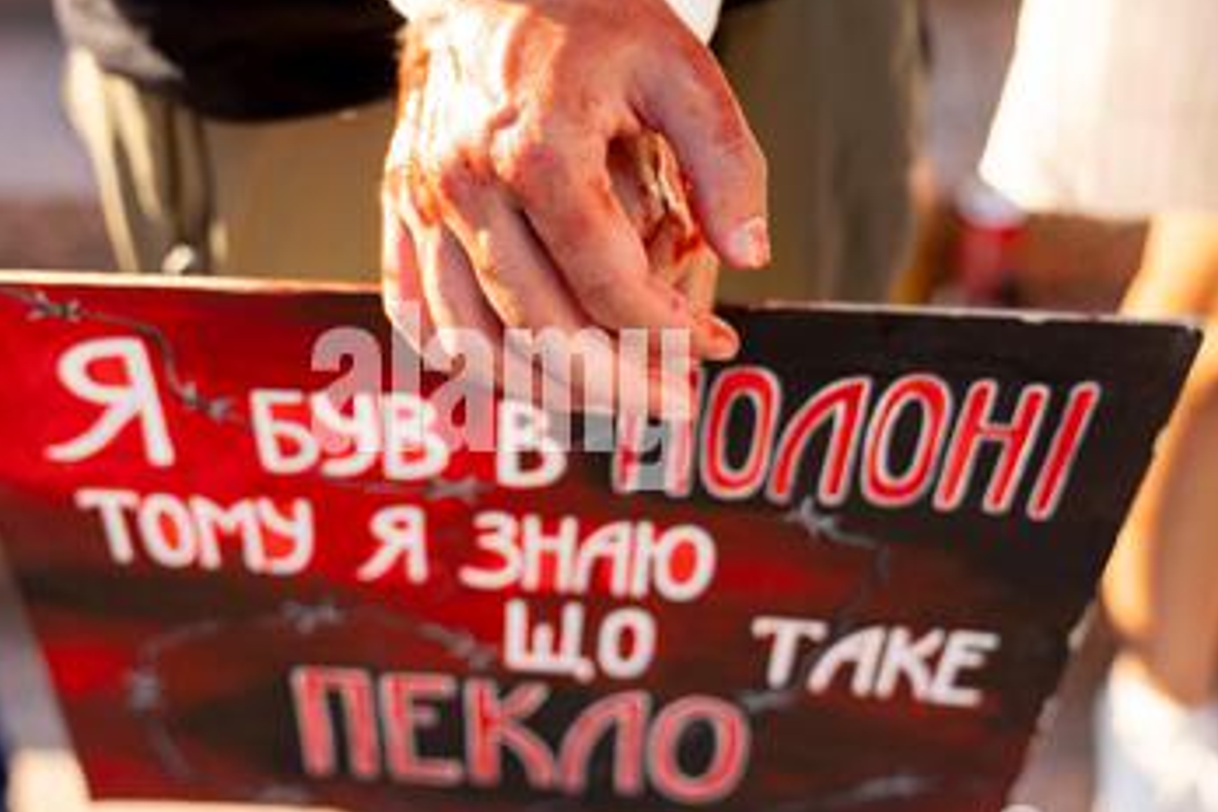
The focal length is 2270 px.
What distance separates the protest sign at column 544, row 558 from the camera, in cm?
90.6 centimeters
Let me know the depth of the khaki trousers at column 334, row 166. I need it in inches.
38.7 inches
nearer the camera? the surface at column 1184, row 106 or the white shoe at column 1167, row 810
the surface at column 1184, row 106
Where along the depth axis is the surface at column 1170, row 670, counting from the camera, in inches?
52.8 inches
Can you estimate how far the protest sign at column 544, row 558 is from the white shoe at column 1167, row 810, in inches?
23.3 inches
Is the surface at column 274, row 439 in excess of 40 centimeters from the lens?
yes
